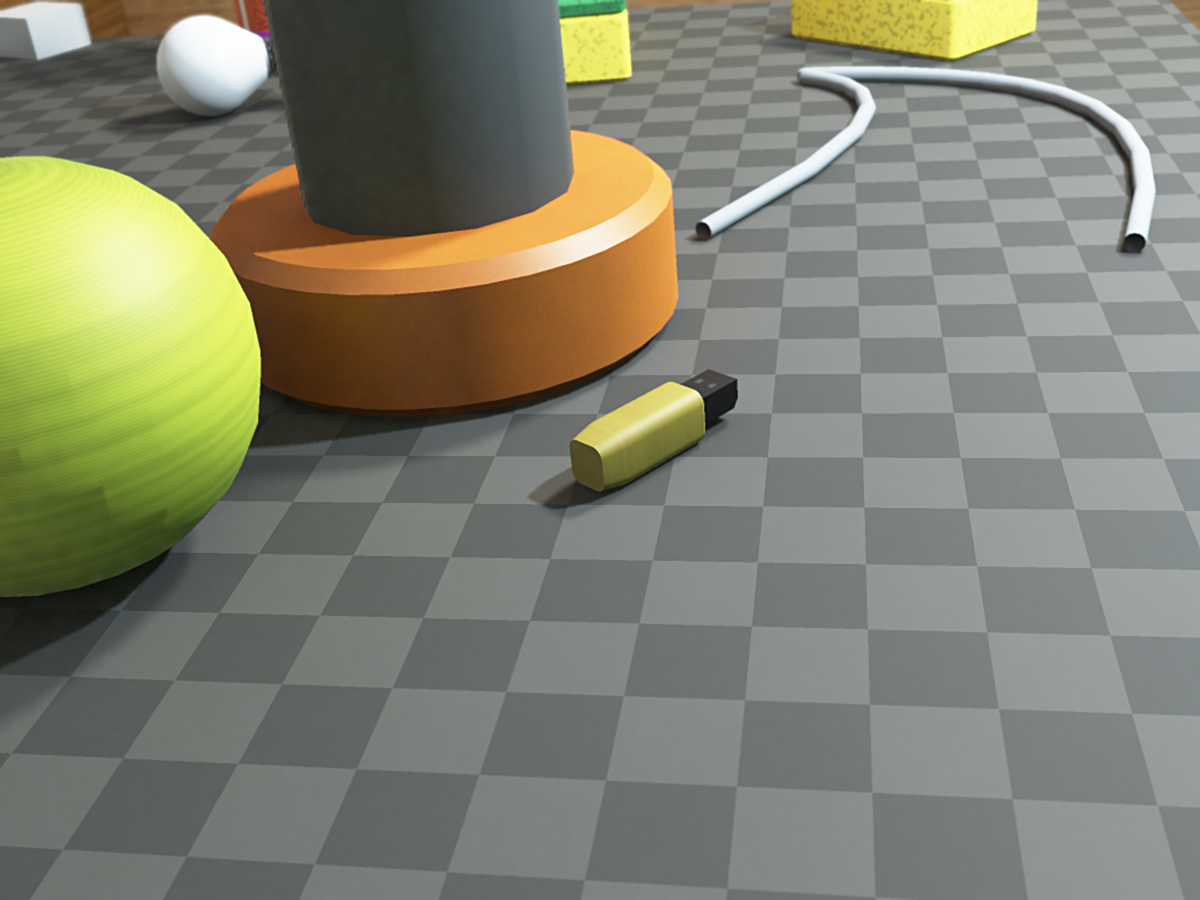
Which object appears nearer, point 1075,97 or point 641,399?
point 641,399

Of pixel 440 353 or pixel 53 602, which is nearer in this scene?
pixel 53 602

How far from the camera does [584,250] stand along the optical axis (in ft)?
0.959

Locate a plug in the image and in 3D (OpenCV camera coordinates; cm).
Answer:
(650, 430), at (1.0, -0.4, 26.5)

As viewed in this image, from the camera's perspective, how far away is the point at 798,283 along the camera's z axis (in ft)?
1.145

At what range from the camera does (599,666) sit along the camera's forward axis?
21.8 cm

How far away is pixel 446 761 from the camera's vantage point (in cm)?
20.1

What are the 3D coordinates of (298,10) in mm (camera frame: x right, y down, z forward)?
(-63, -92, 284)

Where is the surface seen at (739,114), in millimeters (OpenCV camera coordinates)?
(50, -121, 490)

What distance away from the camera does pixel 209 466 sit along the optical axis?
235mm

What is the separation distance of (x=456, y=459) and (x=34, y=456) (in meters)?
0.092

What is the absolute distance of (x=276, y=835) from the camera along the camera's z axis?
191mm

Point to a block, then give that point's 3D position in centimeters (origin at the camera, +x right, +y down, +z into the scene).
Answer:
(42, 30), at (-27.9, -21.0, 68.0)

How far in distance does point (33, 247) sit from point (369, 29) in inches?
3.76

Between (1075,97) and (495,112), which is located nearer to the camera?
(495,112)

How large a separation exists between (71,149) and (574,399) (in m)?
0.316

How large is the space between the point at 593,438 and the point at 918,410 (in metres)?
0.072

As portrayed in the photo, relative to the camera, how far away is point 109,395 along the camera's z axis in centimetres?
21.4

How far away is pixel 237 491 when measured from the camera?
0.278m
